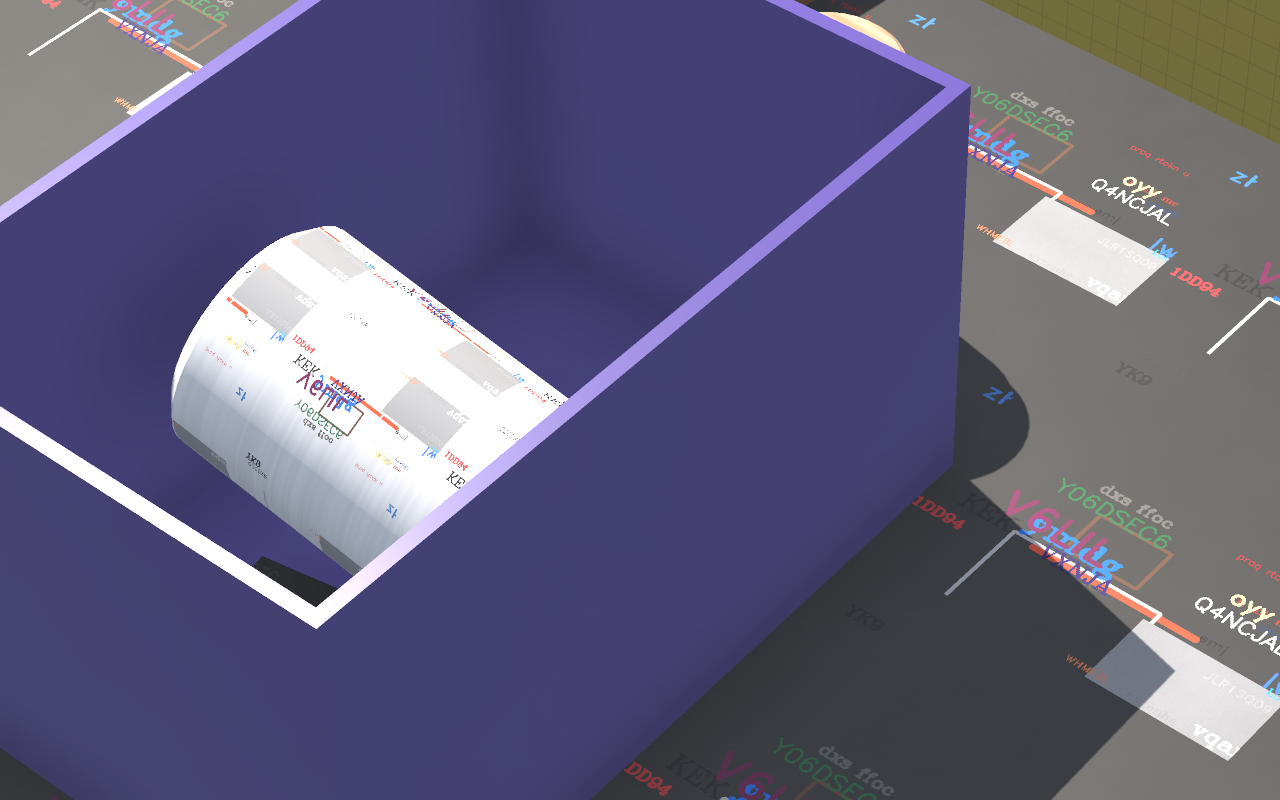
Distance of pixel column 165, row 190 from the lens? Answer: around 114 cm
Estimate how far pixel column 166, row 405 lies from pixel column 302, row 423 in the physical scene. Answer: around 11 cm
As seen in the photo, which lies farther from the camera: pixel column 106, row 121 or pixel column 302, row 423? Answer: pixel column 106, row 121
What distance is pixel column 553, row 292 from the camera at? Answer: around 131 cm
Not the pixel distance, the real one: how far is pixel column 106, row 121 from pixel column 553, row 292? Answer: around 21 cm
